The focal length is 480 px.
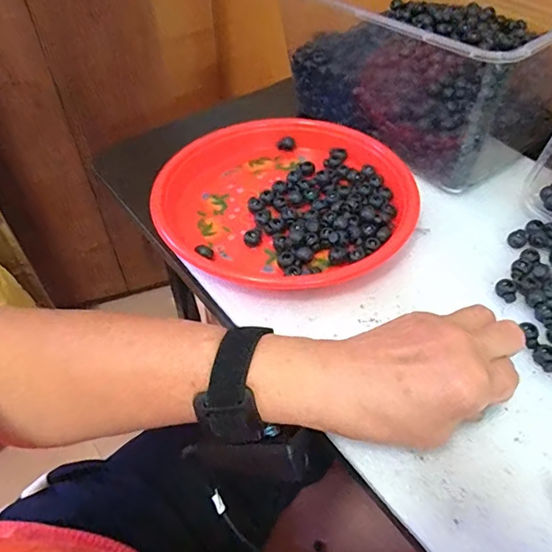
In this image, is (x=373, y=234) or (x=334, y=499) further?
(x=334, y=499)

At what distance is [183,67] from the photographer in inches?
46.38

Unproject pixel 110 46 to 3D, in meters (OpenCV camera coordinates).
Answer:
(-0.335, -0.466, 0.977)

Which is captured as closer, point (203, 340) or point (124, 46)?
point (203, 340)

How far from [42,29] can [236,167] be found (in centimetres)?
65.8

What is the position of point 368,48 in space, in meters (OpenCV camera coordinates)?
(0.109, -0.268, 0.567)

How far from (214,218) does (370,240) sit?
0.483 feet

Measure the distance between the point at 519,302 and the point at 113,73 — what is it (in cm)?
94.0

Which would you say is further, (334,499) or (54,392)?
(334,499)

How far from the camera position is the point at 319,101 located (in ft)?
1.85

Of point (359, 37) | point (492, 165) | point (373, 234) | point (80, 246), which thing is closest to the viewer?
point (373, 234)

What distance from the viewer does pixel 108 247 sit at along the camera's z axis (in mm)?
1225

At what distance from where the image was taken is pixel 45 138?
3.476ft

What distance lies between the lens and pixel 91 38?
3.124 ft

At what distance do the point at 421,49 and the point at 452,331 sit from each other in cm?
38.7

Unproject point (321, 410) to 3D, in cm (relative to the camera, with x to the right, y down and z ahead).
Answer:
(2.5, 7.4, 26.4)

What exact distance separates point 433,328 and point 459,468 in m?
0.10

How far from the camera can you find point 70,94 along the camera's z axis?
1.01m

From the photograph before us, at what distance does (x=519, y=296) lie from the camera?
1.272ft

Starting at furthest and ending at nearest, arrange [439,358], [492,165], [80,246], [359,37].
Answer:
[80,246], [359,37], [492,165], [439,358]

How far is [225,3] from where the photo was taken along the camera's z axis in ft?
3.97

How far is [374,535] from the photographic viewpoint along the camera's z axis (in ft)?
3.12

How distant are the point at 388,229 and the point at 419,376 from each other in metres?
0.19
